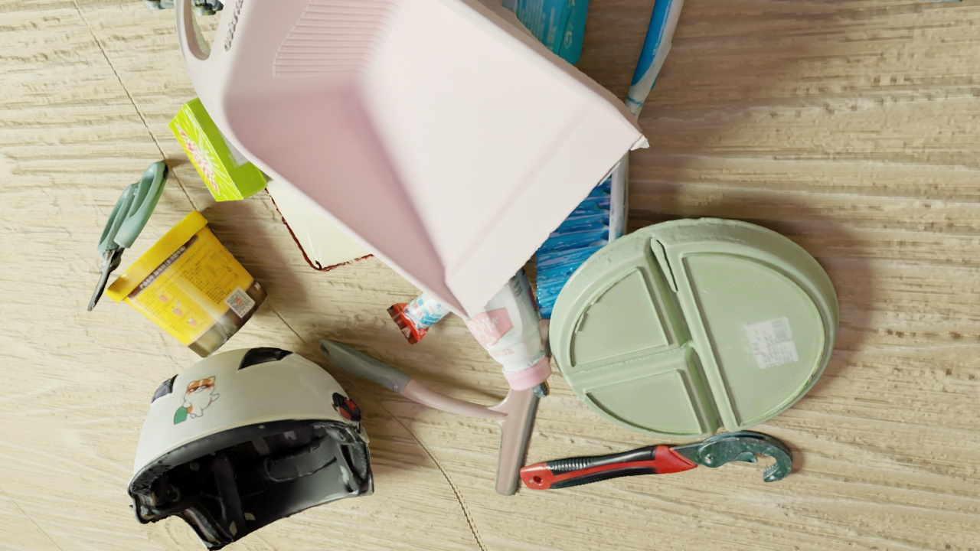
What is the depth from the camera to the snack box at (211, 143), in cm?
62.0
